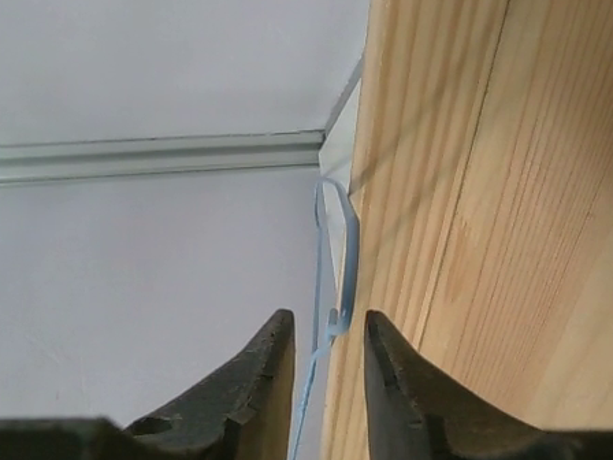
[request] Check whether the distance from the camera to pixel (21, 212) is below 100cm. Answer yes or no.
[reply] Yes.
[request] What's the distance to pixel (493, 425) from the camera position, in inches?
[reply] 2.8
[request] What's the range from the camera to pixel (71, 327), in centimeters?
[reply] 49.9
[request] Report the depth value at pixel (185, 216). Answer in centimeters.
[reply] 54.1
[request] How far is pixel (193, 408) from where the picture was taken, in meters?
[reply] 0.081
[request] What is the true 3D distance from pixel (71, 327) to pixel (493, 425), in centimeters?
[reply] 49.6
